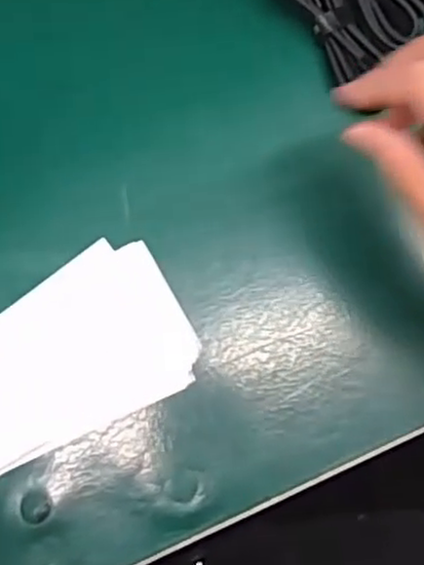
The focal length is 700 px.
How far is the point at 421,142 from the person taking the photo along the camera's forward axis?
0.284 metres

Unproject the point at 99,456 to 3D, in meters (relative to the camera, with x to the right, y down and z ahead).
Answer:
(-0.059, 0.089, 0.380)

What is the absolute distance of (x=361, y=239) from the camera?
416mm

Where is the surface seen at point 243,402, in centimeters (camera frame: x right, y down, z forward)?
(1.6, 6.2, 38.5)

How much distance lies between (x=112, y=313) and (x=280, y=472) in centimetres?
12.1

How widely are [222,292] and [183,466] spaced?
3.65 inches

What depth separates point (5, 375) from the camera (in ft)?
1.235

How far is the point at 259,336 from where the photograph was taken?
1.278 ft

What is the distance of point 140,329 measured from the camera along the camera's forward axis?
0.388 m

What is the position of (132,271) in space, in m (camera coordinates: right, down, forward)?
(-0.045, -0.007, 0.391)

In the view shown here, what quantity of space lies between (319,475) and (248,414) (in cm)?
4.7

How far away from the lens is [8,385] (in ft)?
1.235

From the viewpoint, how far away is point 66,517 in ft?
1.232

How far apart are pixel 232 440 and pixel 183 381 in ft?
0.129

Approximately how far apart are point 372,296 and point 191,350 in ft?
0.367

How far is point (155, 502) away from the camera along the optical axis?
0.379m

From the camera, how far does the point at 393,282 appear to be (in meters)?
0.411

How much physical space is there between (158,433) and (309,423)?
8.0 centimetres
